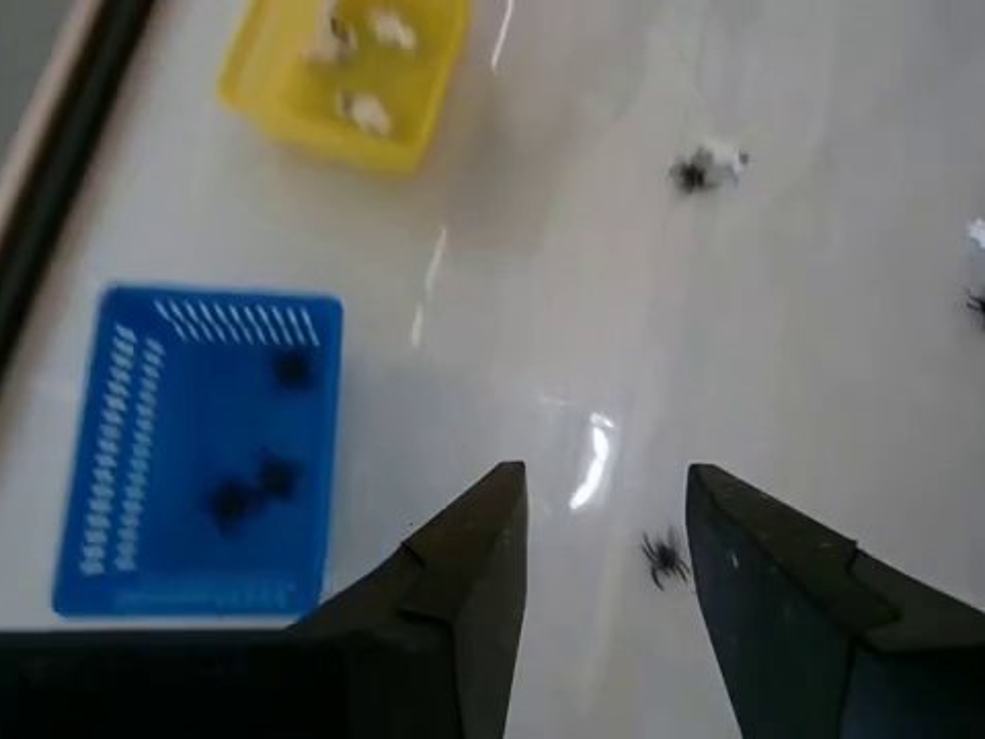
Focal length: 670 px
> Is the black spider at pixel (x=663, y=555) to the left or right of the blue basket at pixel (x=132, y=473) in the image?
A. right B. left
A. right
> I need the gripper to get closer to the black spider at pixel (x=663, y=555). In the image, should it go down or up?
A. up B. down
B. down
